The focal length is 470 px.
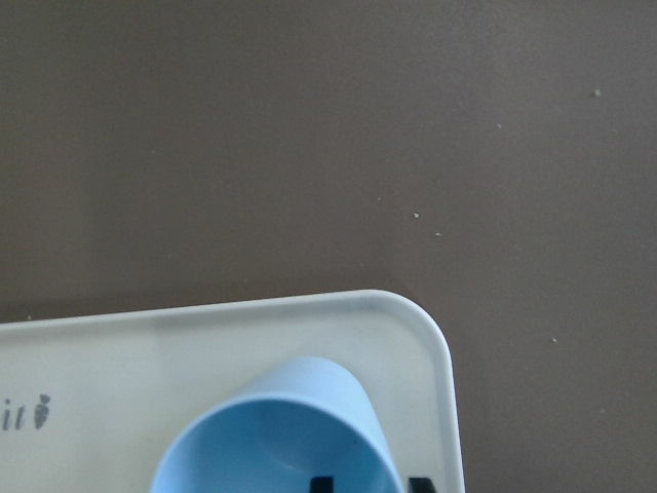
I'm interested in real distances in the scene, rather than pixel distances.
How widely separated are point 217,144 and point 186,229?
4.3cm

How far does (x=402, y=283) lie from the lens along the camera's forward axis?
0.22m

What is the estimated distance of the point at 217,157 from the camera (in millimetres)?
225

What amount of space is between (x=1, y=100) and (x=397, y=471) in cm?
26.1

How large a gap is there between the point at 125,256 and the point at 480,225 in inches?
6.59

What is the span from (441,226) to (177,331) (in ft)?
0.44

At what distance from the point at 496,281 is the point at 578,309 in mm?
38

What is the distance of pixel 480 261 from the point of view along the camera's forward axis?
0.705 ft

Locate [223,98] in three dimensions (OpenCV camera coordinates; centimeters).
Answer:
(-5.0, -6.9, 22.4)

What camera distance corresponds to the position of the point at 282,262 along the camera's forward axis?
222 millimetres

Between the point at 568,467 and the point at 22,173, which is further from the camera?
the point at 22,173

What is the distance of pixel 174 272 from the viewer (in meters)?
0.23

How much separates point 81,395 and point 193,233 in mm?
95

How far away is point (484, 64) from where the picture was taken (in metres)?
0.21

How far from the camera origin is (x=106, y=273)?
22.9cm

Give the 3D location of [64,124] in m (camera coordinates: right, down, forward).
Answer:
(-0.129, -0.058, 0.231)

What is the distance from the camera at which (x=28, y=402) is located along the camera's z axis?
0.23 m

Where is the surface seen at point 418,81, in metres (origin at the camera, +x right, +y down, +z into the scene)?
(0.040, -0.075, 0.217)

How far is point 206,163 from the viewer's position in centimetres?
22.5
